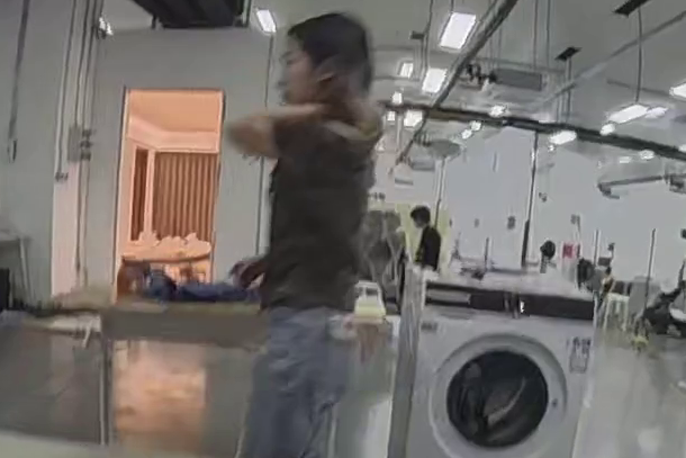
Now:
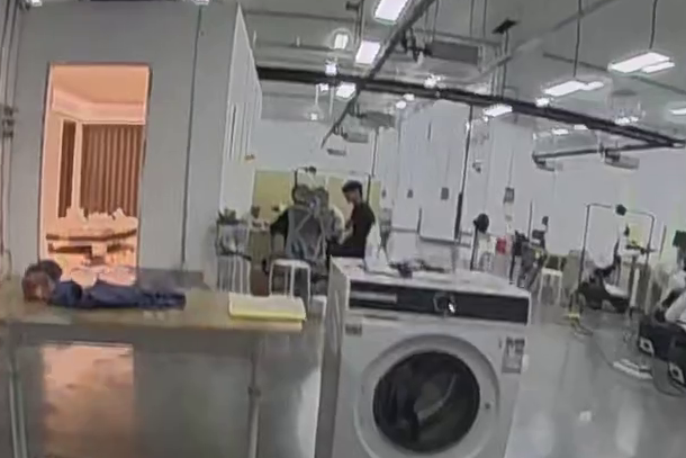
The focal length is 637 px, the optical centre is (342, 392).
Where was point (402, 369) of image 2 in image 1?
[473, 369]
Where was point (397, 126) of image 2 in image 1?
[463, 155]
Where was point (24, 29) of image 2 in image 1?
[100, 56]
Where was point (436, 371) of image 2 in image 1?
[506, 375]
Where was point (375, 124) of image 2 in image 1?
[441, 153]
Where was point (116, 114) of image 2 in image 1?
[188, 141]
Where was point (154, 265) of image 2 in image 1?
hidden
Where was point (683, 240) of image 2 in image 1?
out of view
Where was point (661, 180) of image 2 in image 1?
out of view
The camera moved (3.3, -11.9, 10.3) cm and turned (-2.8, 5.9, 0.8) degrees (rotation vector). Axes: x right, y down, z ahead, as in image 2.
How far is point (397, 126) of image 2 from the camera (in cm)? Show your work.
In image 1: (463, 155)
Lens distortion: too large to triangulate
Depth ≈ 771.8 cm
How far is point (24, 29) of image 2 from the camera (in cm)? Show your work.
In image 1: (100, 56)
Lens distortion: too large to triangulate
Depth ≈ 552.1 cm
